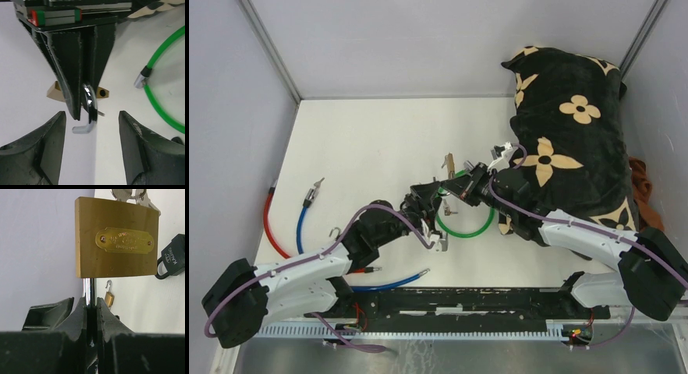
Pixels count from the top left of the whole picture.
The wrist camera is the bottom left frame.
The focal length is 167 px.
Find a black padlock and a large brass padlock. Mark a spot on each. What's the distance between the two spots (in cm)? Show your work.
Black padlock: at (179, 258), depth ≈ 26.6 cm
Large brass padlock: at (116, 237), depth ≈ 11.1 cm
Offset in the image plane ≈ 12.1 cm
Depth offset = 26.6 - 11.1 = 15.5 cm
Distance = √(offset in the image plane² + depth offset²) = √(12.1² + 15.5²) = 19.7 cm
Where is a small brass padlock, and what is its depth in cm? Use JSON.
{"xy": [108, 298], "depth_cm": 50.7}
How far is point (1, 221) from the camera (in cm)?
60.3
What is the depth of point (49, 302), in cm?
73.3
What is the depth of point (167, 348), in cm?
3.3
